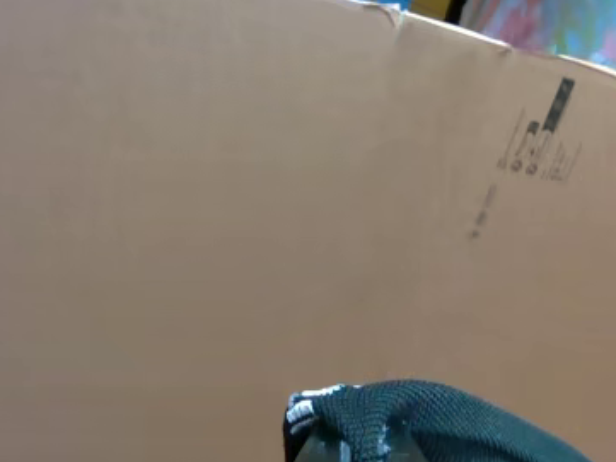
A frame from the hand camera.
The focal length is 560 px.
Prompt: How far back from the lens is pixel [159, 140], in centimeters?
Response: roughly 57.4 cm

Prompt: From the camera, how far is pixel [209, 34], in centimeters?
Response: roughly 53.8 cm

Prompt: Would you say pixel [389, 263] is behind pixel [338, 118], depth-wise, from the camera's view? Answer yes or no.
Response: yes

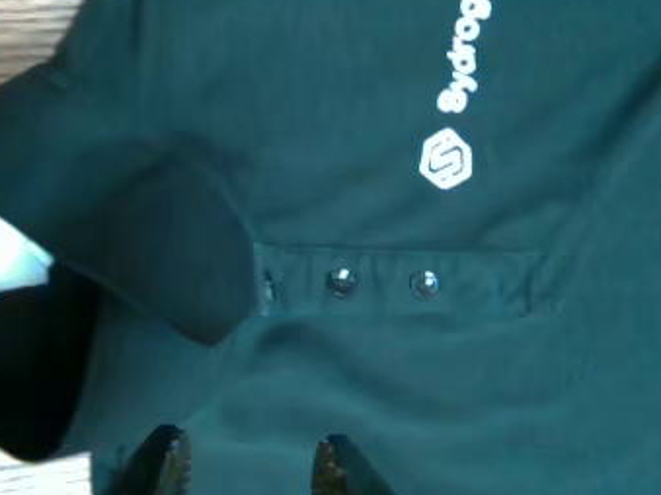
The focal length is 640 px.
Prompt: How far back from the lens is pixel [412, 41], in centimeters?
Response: roughly 26.4 cm

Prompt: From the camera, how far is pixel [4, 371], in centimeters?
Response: roughly 24.8 cm

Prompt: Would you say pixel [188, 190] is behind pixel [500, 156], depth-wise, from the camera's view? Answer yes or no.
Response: no

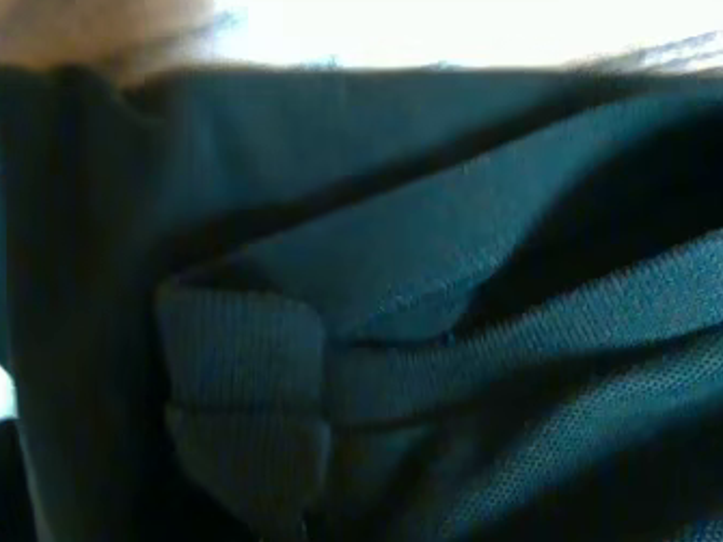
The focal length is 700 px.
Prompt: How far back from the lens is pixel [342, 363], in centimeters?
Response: roughly 16.8 cm

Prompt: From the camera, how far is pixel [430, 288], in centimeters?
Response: roughly 17.2 cm

